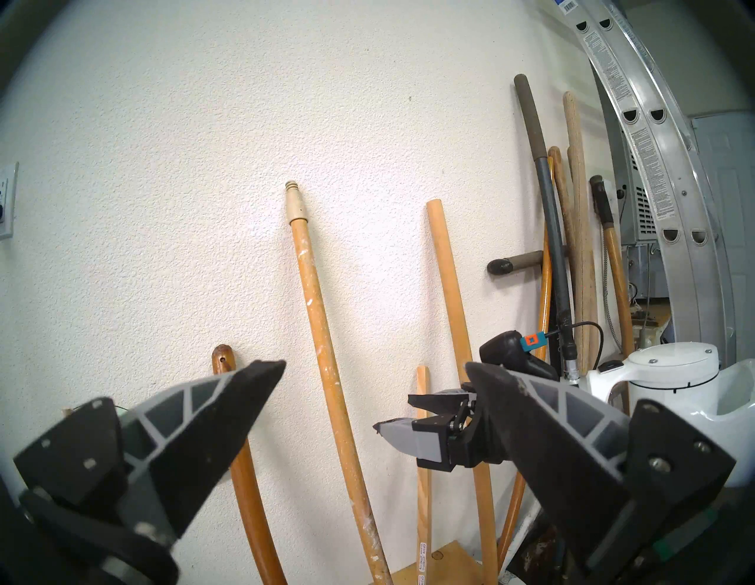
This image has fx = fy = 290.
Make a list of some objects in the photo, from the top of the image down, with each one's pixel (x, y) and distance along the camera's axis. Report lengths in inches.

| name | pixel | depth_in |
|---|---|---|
| wooden pole | [554, 154] | 27.8 |
| black tool handle | [603, 208] | 30.6 |
| wooden pole | [297, 217] | 16.1 |
| wooden pole | [613, 249] | 29.5 |
| black tool handle | [501, 266] | 23.6 |
| wooden pole | [587, 338] | 24.4 |
| wooden pole | [461, 342] | 20.0 |
| black tool handle | [569, 351] | 23.1 |
| curved wooden handle | [223, 361] | 15.0 |
| wooden pole | [248, 495] | 12.8 |
| curved wooden handle | [508, 531] | 20.8 |
| wooden pole | [507, 534] | 20.8 |
| wooden pole | [424, 551] | 18.5 |

